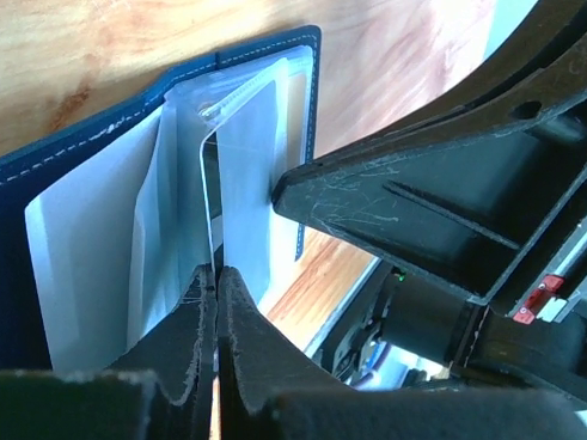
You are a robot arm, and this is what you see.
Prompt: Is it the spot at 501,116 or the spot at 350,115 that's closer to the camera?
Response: The spot at 501,116, it seems.

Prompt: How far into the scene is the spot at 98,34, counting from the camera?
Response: I'd say 11.2 cm.

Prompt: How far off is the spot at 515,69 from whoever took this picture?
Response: 18.2 cm from the camera.

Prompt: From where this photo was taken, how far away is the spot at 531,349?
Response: It's roughly 35.5 cm from the lens.

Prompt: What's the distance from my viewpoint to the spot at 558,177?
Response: The depth is 17.4 cm.

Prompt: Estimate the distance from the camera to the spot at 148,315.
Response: Roughly 14.5 cm.

